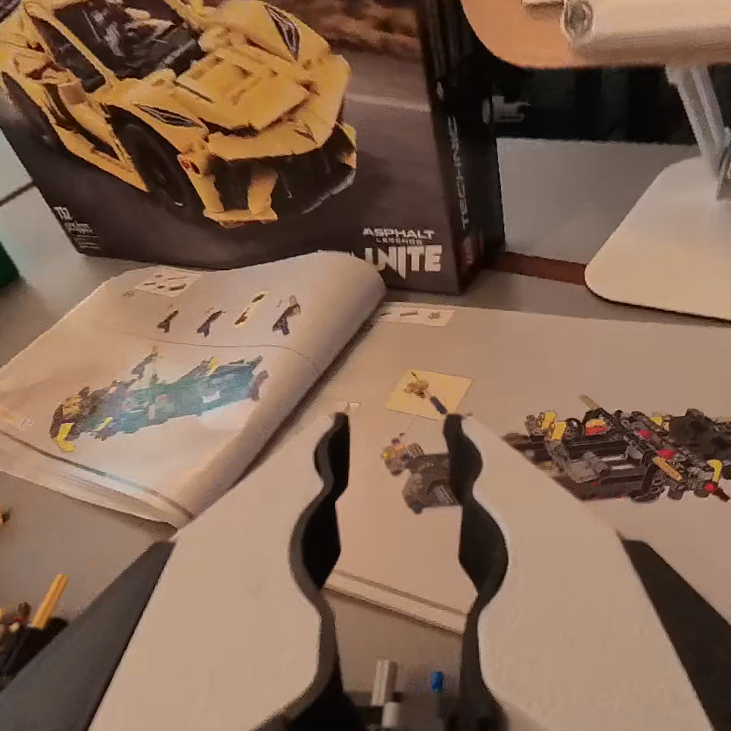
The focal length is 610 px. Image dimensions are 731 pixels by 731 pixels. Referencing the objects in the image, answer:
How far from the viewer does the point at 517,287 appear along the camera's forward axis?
1.237 ft

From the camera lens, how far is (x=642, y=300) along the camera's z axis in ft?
1.09

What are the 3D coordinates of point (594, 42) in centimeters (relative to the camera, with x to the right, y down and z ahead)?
(9.1, -11.9, 26.1)

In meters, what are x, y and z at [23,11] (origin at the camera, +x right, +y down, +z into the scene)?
(-0.207, -0.205, 0.444)

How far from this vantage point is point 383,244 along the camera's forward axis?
0.39 meters

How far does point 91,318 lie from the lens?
0.50 metres

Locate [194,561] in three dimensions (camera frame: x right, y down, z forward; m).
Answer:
(-0.025, 0.030, 0.088)

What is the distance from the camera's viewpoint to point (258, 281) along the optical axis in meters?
0.43

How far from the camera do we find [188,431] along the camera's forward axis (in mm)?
326

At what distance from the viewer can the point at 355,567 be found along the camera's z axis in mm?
242

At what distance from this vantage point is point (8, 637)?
0.23m

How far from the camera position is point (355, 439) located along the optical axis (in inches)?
11.93
